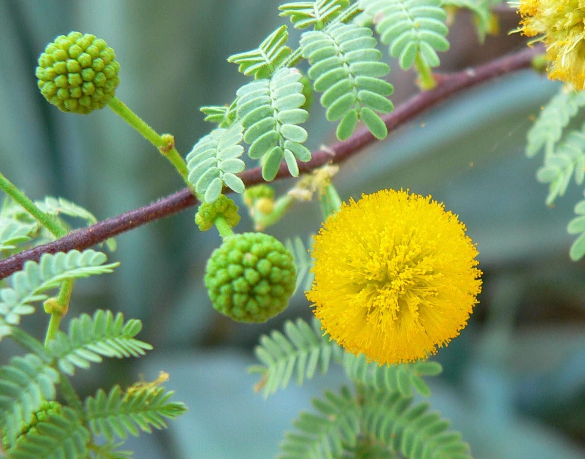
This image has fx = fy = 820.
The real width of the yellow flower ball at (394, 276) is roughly 1.1 cm.
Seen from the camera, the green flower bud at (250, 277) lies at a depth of 5.0 cm.
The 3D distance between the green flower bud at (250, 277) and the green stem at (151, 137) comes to 1.2 cm.
